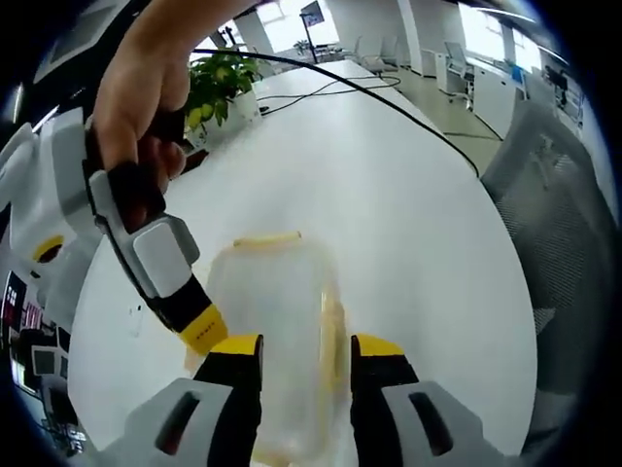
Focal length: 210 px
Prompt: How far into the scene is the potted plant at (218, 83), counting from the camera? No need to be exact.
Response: 0.40 m

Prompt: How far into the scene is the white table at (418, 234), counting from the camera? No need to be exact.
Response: 0.21 m

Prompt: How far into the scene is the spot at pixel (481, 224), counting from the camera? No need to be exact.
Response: 0.19 m

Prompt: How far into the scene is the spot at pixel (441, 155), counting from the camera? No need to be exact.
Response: 0.28 m

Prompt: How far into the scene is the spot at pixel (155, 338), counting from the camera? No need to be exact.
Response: 0.22 m

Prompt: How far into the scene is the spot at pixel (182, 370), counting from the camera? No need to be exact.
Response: 0.19 m

